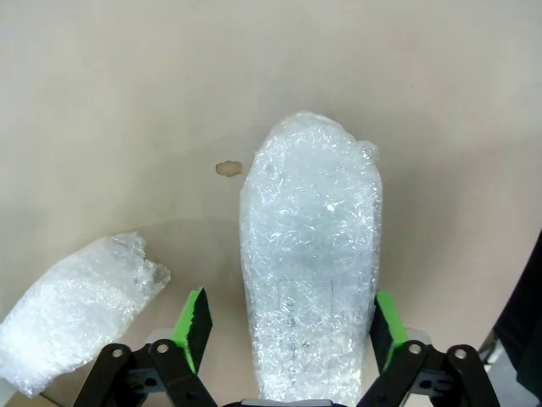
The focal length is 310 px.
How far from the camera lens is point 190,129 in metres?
0.176

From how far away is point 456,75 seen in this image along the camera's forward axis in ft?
0.511

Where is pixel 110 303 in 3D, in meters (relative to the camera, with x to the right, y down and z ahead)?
(-0.079, 0.046, 0.132)

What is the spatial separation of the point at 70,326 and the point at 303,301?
0.390ft

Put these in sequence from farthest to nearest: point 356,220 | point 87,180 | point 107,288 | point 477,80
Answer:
point 87,180 > point 477,80 > point 107,288 > point 356,220

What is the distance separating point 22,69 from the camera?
16.9 cm

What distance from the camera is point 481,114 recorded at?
0.160m

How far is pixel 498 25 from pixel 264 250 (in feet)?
0.712

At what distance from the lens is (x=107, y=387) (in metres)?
0.072

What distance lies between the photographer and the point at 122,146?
0.181m

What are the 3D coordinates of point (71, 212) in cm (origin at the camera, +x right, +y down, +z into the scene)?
(-14.9, 0.2, 19.5)

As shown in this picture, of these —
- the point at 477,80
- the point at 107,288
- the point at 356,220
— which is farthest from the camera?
the point at 477,80

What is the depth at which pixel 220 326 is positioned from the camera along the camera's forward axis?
21.0cm

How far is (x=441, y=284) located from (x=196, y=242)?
173mm

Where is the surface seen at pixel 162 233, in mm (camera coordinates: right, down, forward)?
(-72, 16, 194)

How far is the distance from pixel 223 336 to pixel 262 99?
16.5cm

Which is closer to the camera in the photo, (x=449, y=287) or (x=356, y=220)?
(x=356, y=220)

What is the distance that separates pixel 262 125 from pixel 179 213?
0.076 meters

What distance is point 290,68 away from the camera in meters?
0.164

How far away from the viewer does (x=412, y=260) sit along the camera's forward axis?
0.188m

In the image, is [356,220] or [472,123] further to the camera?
[472,123]

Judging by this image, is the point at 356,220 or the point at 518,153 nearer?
the point at 356,220

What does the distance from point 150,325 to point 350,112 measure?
0.679ft
